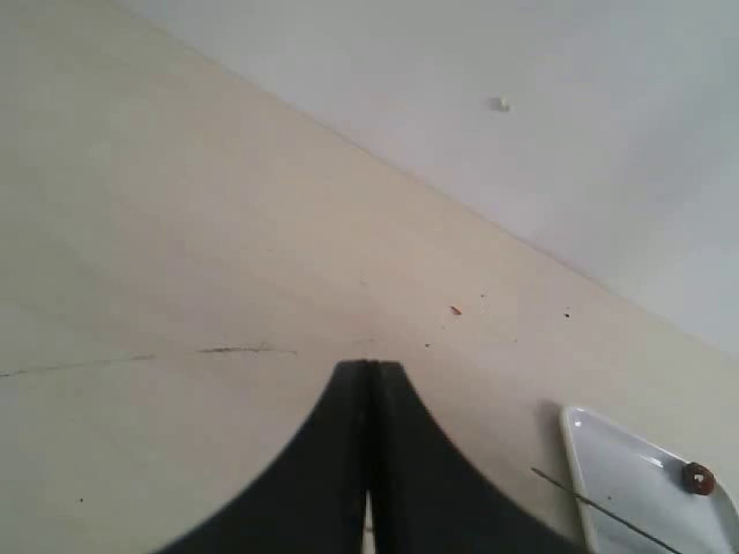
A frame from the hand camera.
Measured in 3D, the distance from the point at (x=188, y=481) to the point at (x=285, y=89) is 43.6 cm.
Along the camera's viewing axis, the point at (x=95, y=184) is 38.6 cm out.
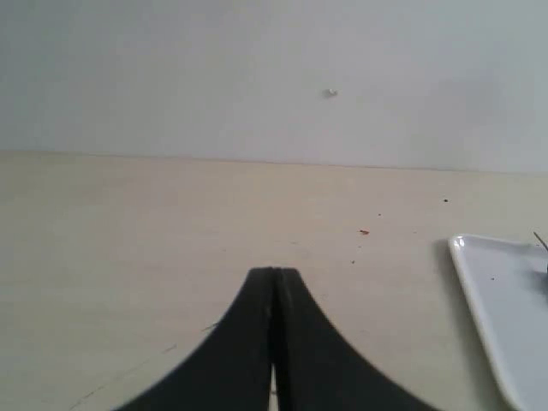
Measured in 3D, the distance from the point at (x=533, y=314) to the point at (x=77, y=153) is 65.1 cm.
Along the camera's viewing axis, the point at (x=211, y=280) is 43.2 cm out.
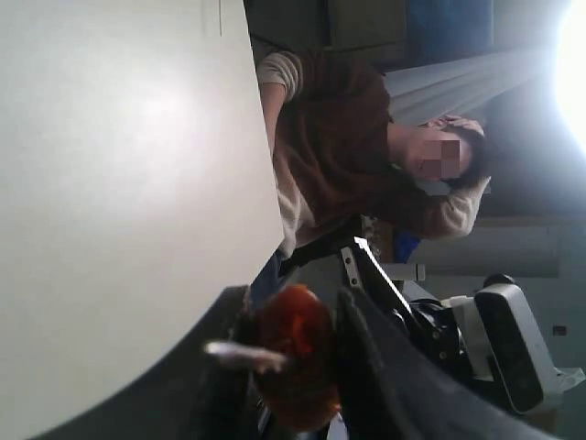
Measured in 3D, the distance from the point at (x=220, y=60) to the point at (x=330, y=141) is 67.4 cm.
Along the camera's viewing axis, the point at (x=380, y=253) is 210.4 cm out.
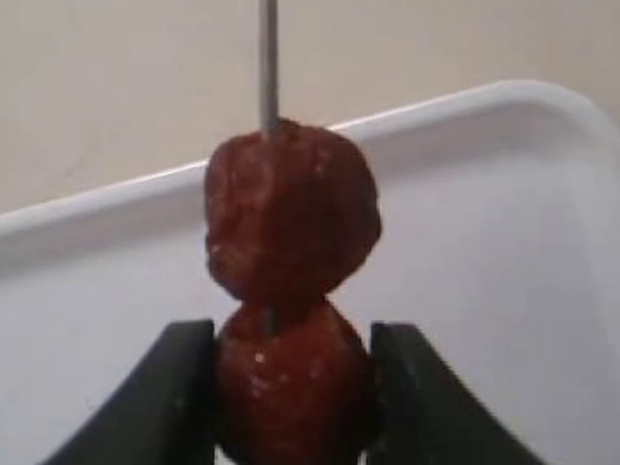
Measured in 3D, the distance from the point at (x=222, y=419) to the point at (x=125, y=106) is 16.5 cm.
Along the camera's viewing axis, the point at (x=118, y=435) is 8.6 cm out.
